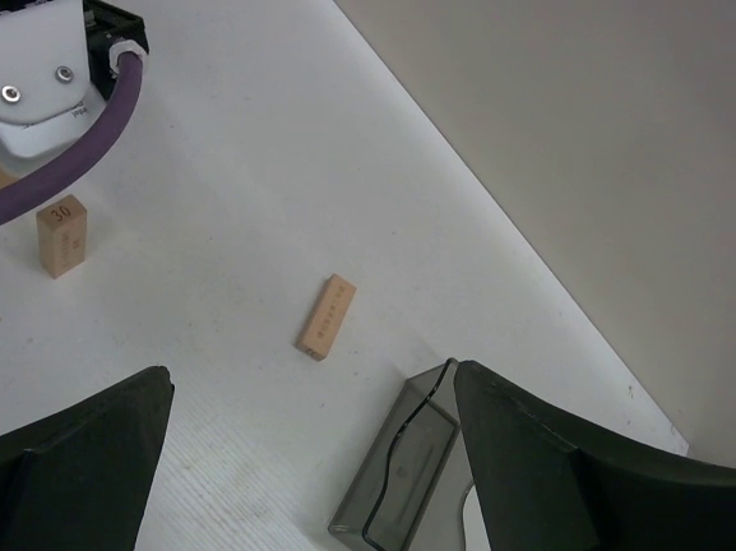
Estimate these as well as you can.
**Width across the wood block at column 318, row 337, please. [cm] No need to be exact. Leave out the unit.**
3

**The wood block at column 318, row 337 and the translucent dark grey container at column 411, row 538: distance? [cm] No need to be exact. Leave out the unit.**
18

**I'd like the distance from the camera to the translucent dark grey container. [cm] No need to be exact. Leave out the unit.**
40

